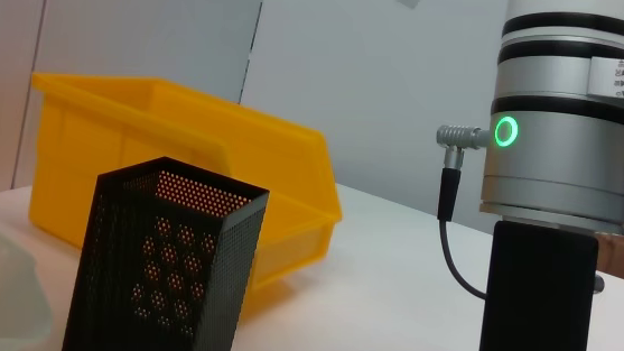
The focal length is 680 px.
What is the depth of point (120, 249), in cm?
34.8
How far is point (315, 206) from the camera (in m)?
0.55
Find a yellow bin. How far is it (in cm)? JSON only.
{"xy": [103, 123], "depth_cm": 49.0}
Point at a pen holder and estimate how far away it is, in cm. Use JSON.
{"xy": [174, 232], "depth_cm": 34.0}
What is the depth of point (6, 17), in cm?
55.8
